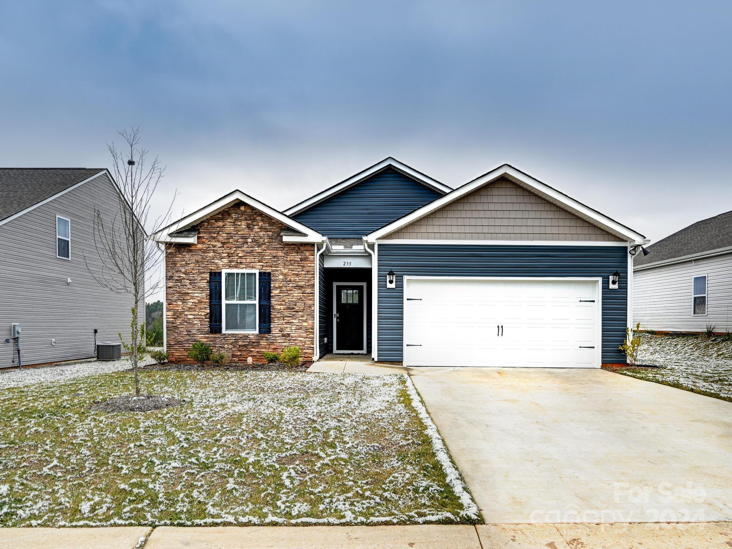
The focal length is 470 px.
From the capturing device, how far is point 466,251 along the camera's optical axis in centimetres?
1170

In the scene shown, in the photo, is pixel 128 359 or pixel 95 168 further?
pixel 95 168

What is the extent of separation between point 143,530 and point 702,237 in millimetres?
23603

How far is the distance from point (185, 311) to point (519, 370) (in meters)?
8.42

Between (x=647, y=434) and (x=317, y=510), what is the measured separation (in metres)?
4.31

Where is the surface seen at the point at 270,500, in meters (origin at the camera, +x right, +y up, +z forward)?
(-0.74, -1.75, 3.62)

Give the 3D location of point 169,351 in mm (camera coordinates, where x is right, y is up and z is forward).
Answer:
(-5034, -1965, 12016)

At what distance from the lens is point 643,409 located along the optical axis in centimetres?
699

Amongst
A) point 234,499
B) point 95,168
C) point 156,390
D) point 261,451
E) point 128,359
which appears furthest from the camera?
point 95,168

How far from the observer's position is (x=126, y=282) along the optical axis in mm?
17469

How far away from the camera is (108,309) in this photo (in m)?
17.8

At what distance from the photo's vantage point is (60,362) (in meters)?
14.9

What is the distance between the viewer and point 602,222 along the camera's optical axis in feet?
37.4

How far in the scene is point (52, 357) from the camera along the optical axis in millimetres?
14641

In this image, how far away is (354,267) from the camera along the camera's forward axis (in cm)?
1323

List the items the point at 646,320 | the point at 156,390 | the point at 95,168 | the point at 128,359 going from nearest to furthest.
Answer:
the point at 156,390
the point at 128,359
the point at 95,168
the point at 646,320

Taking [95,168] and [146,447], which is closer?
[146,447]

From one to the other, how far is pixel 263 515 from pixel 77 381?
802 centimetres

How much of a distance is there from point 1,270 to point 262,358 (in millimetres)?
7617

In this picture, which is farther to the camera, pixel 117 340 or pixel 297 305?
pixel 117 340

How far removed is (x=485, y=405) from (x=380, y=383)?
2354mm

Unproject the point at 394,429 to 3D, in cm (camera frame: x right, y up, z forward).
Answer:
(34, -185, 561)

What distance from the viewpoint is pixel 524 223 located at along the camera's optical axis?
11719mm
